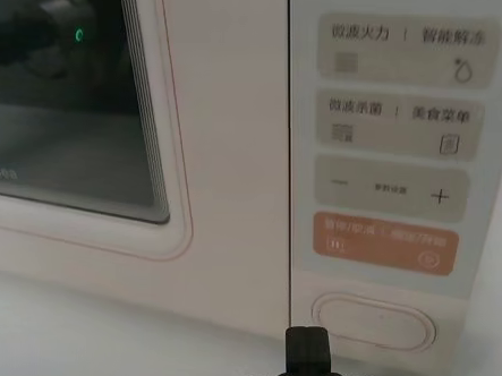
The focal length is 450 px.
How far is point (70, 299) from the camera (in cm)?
28.7
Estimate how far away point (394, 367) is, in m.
0.22
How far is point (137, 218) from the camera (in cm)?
23.3
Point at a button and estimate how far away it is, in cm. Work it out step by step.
Location: (391, 326)
Edge pixels: (313, 310), (435, 335)
Size in the image = √((435 - 313)² + (335 - 310)²) = 125 px
Actual size ≈ 5.8 cm
Distance = focal length · actual size / size in the image = 450 · 5.8 / 125 = 20.9 cm
